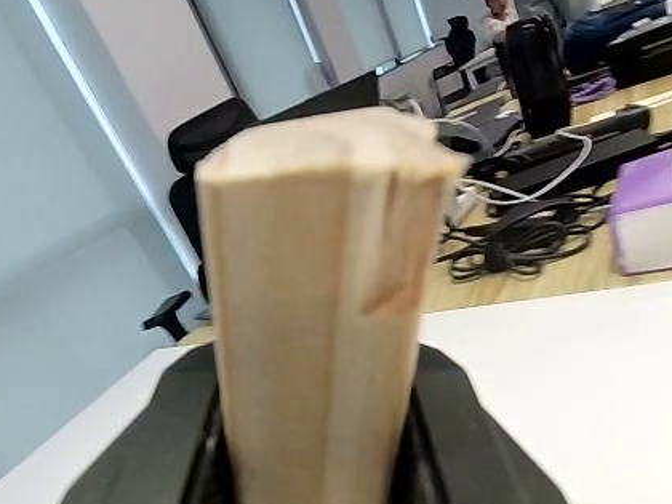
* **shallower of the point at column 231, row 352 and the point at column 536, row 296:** point at column 231, row 352
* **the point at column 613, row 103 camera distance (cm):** 98.2
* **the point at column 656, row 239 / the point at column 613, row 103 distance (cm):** 68.6
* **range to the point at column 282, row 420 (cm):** 6.1
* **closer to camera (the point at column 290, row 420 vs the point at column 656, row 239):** point at column 290, row 420
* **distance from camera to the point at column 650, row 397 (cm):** 28.7
